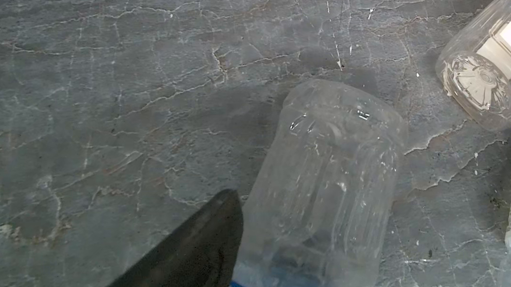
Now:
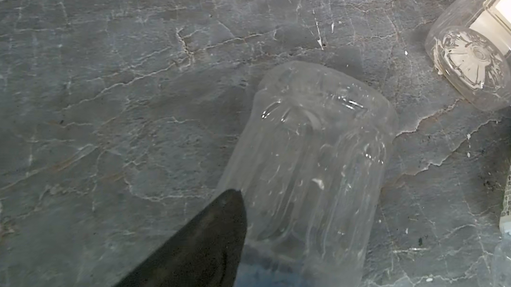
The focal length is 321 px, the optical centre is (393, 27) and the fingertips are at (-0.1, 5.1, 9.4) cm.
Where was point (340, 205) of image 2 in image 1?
[360, 206]
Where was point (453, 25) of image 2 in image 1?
[461, 49]
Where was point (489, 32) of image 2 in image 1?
[495, 57]
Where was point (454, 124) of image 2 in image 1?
[462, 142]
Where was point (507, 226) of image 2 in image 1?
out of view
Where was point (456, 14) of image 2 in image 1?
[464, 39]
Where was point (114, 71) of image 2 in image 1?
[158, 86]
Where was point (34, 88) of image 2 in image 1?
[90, 99]
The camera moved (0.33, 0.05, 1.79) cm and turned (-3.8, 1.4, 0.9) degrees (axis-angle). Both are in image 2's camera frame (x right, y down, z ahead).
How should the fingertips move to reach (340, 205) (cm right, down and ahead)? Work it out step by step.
Same point in image 1: (360, 206)
Lens distortion: small
Corrected for the turn = (360, 206) rotated by (3.8, -1.4, -0.9) degrees = (356, 180)
Shift in y = 180 - 205 = -25 px
Pixels from centre = 180 - 27 = 153 px
Depth = (focal length * move down - pixels from centre * move ahead) / shift = (321 * 0.05 - 153 * 1.79) / (-25) = (16.05 - 273.87) / (-25) = -257.82 / (-25) = 10.3 cm
Right of the camera ~ -1.7 cm
Down from the camera ~ 5.4 cm
From the fingertips = (right, down, depth) - fingertips = (-1.7, 5.4, 10.3) - (-0.1, 5.1, 9.4) = (-1.6, 0.3, 0.9) cm
Between the fingers? maybe
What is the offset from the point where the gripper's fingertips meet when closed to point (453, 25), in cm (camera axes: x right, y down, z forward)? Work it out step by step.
Same point in image 1: (461, 49)
Lens distortion: small
Corrected for the turn = (461, 49) rotated by (3.8, -1.4, -0.9) degrees = (453, 27)
Shift in y = 27 - 25 = 2 px, too small to triangulate
Estimated depth ~ 16.9 cm
Right of the camera = (x - centre x) * depth / focal length = (453 - 393) * 16.9 / 321 = 3.2 cm
Down from the camera = (y - centre y) * depth / focal length = (25 - 27) * 16.9 / 321 = -0.1 cm
From the fingertips = (right, down, depth) - fingertips = (3.2, -0.1, 16.9) - (-0.1, 5.1, 9.4) = (3.3, -5.2, 7.5) cm
Between the fingers? no
